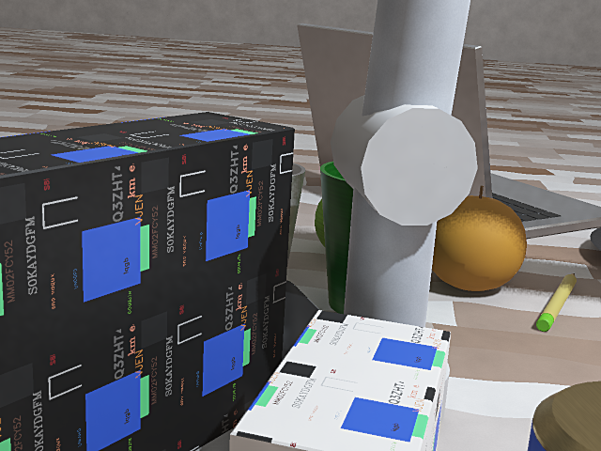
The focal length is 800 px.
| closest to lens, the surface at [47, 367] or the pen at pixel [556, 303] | The surface at [47, 367]. |
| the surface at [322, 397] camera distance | 32 cm. |
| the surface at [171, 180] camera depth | 35 cm. |
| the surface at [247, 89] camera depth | 183 cm. |
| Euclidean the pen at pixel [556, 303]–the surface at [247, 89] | 131 cm. |
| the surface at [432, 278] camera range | 68 cm. |
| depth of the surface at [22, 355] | 31 cm. |
